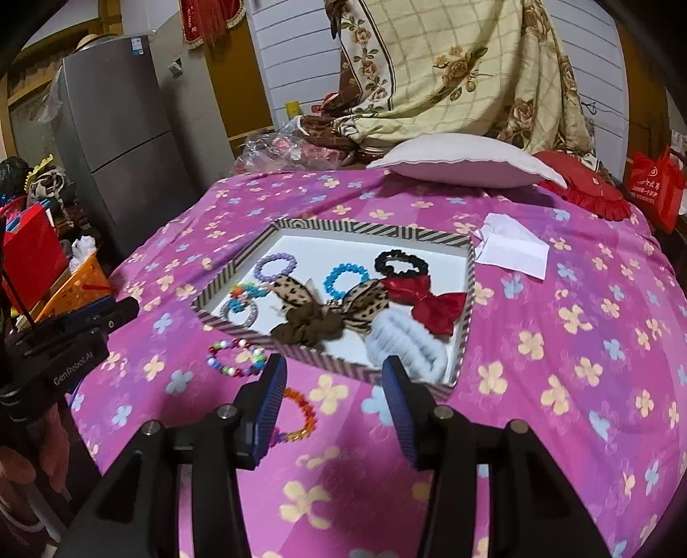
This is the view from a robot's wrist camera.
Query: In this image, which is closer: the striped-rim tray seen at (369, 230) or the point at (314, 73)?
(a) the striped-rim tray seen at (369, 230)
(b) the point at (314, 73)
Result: (a) the striped-rim tray seen at (369, 230)
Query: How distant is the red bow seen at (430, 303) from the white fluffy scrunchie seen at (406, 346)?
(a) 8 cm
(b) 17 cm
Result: (a) 8 cm
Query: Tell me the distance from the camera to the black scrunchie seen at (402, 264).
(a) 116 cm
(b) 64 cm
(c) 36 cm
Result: (c) 36 cm
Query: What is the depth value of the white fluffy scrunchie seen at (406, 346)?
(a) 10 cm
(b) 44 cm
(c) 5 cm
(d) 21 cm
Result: (d) 21 cm
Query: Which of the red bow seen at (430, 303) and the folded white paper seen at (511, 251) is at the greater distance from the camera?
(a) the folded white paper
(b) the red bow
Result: (a) the folded white paper
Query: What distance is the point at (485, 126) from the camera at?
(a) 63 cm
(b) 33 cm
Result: (a) 63 cm
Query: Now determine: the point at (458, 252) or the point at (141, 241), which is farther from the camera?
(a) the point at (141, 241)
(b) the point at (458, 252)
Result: (a) the point at (141, 241)
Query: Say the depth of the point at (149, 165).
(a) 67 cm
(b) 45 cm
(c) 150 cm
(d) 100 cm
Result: (d) 100 cm
